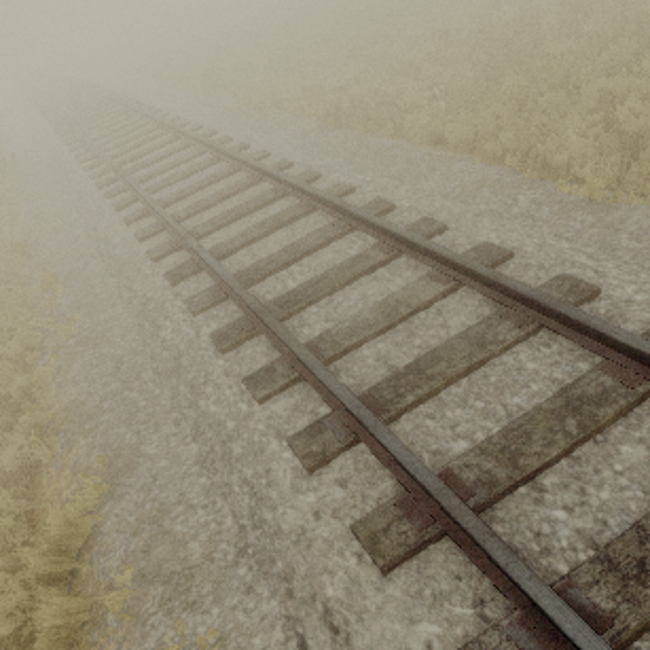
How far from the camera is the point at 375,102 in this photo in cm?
1263

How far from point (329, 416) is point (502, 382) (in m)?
1.21

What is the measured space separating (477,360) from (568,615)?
2106 mm

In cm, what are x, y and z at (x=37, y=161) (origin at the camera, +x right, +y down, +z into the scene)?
(-775, -438, 1830)

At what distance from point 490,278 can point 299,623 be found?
9.41ft

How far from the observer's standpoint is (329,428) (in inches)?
182

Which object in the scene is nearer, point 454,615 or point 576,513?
point 454,615

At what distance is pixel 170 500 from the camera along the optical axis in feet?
16.1

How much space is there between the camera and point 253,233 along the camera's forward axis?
26.5 feet

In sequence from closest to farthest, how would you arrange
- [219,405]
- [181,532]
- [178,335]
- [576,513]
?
[576,513] < [181,532] < [219,405] < [178,335]

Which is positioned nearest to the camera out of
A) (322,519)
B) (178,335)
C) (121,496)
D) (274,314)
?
(322,519)

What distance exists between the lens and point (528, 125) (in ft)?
29.5

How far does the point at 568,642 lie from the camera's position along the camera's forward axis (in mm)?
2880

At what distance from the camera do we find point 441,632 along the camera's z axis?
3.21 meters

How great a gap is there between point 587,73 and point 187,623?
9257 millimetres

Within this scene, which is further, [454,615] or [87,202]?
[87,202]

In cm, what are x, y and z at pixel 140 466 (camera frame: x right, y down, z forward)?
(-145, 112, 536)

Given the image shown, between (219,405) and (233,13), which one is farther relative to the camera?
(233,13)

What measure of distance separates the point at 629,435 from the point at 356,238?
3.95 meters

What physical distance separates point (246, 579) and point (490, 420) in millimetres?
1783

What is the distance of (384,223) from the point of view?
21.8 ft

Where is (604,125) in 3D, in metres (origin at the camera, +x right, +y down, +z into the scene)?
(3.78, -2.69, 9.13)

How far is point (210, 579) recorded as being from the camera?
13.7 ft
